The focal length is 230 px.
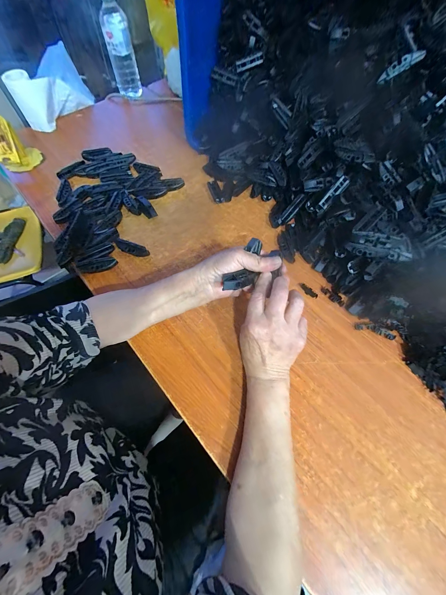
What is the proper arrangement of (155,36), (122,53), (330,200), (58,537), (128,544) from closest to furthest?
1. (58,537)
2. (128,544)
3. (330,200)
4. (122,53)
5. (155,36)

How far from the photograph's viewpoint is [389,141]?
1.421 feet

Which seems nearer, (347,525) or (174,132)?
(347,525)

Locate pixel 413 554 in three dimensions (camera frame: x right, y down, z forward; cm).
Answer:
(21.7, 29.4, 27.2)

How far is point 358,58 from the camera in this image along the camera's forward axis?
47.4 cm

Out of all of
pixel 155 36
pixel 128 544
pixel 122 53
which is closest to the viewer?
pixel 128 544

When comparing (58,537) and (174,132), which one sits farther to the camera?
(174,132)

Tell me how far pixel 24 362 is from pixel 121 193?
401 mm

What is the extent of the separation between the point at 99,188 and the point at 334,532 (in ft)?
2.293

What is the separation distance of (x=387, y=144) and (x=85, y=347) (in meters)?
0.611

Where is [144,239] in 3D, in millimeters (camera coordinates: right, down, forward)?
(-163, -118, 468)

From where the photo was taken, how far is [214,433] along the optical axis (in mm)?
318

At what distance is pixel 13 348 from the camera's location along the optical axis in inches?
8.90

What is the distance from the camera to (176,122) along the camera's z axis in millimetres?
688

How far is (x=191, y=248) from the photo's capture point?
465 millimetres

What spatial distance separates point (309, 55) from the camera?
513 millimetres

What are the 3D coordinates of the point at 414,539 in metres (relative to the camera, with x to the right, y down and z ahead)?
(0.223, 0.285, 0.279)

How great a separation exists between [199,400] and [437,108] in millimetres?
649

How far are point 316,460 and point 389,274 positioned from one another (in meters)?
0.318

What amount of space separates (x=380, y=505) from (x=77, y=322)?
0.459 meters

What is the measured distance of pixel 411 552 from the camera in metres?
0.273

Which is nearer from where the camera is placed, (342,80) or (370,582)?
(370,582)

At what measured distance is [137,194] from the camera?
1.686 ft
